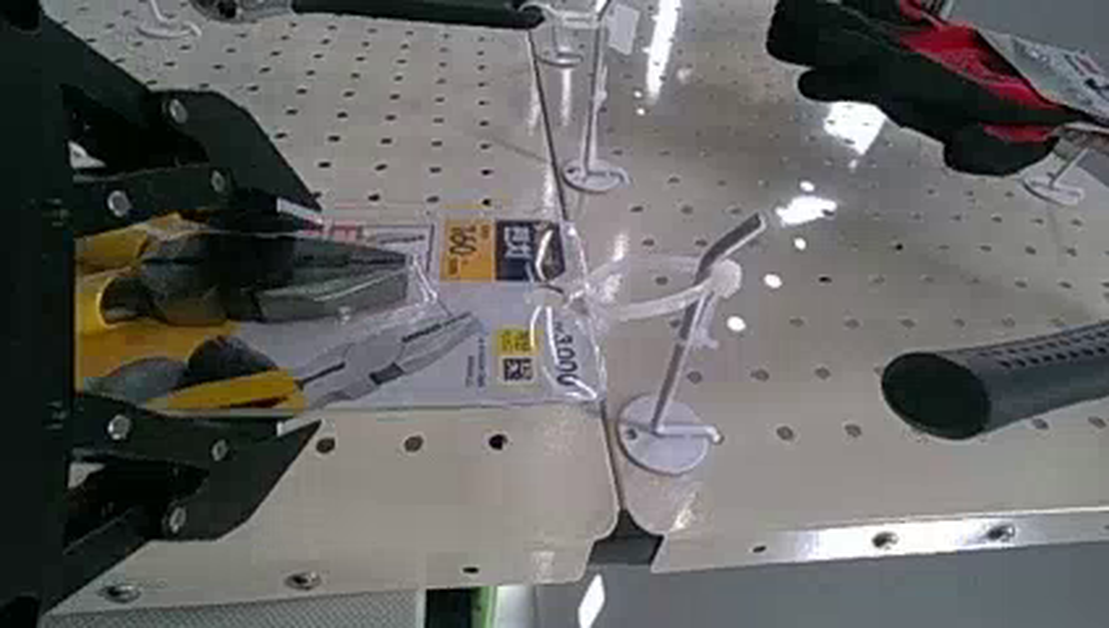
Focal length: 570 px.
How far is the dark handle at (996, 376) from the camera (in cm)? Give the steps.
Actual span ≈ 1.6 cm
Edges: (992, 347), (1005, 425)
Apparent span = sqrt((1005 - 992)^2 + (425 - 347)^2) = 79 px
Distance = focal length * actual span / apparent span = 570 * 1.6 / 79 = 11.5 cm
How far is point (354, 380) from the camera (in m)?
0.116
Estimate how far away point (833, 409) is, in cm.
22.8
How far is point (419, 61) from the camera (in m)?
0.414
